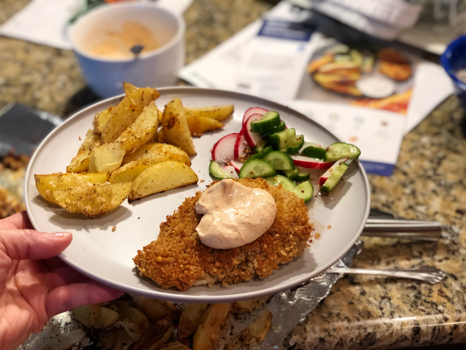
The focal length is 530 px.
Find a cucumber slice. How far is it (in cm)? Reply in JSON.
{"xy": [256, 168], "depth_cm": 44.8}
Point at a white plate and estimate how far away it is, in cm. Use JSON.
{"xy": [155, 208], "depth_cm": 43.5}
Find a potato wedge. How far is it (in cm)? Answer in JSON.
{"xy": [93, 197], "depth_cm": 41.0}
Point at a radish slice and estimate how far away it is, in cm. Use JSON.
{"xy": [310, 162], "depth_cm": 45.9}
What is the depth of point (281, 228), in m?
0.396
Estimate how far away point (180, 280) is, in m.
0.375
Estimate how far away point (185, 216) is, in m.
0.410
